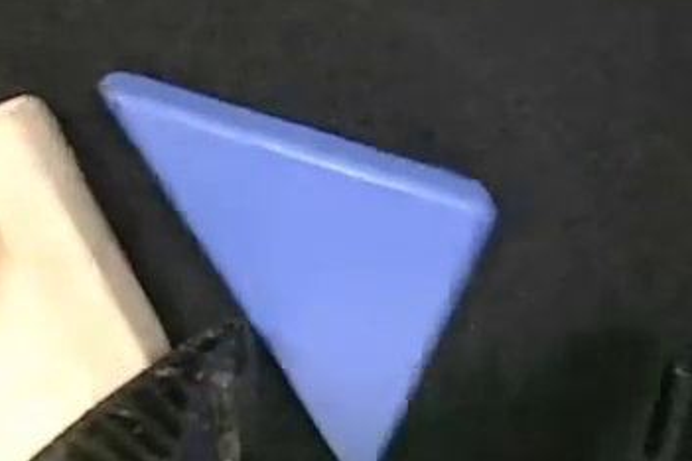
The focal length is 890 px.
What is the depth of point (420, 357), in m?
0.12
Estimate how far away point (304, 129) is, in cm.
11.5
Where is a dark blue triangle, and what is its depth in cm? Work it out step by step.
Location: (324, 245)
Opposite edges: (228, 286), (420, 162)
Size in the image = √((420 - 228)² + (286 - 162)²) = 229 px
Real size ≈ 3.1 cm
Distance = focal length × real size / size in the image = 890 × 3.1 / 229 = 12.0 cm
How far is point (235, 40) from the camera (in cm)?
11.1
